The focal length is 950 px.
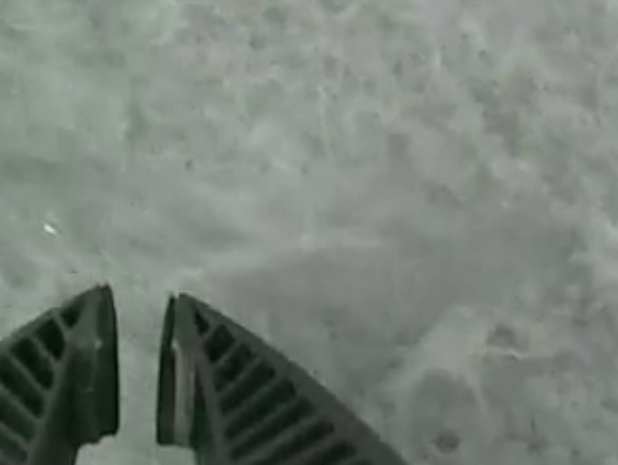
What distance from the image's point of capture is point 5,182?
197mm

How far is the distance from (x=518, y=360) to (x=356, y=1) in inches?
3.69

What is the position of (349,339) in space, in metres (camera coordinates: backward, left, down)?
(-0.214, -0.009, 0.024)

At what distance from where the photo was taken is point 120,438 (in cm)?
19.3

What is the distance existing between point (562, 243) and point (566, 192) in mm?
13

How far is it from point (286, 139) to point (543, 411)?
84 millimetres

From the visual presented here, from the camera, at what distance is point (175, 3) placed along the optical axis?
0.720 ft

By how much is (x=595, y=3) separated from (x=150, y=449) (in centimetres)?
16.3

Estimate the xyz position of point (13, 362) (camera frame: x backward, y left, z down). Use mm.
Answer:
(-113, 36, 16)

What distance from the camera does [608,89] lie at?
25.2 cm

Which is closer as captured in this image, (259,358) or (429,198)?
(259,358)

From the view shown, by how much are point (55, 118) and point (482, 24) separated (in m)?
0.111

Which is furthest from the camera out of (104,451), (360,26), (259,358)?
(360,26)

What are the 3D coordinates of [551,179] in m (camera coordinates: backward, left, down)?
(-0.240, -0.059, -0.013)

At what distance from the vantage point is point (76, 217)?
201 mm

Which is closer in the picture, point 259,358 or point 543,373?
point 259,358

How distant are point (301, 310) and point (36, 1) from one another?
0.092 meters

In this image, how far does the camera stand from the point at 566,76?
249mm

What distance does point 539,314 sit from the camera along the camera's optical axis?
23.0cm

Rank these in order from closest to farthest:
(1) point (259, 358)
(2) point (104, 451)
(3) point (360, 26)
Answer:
(1) point (259, 358), (2) point (104, 451), (3) point (360, 26)

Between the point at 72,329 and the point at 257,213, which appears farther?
the point at 257,213

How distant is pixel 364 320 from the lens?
0.216m

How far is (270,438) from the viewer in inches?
4.20
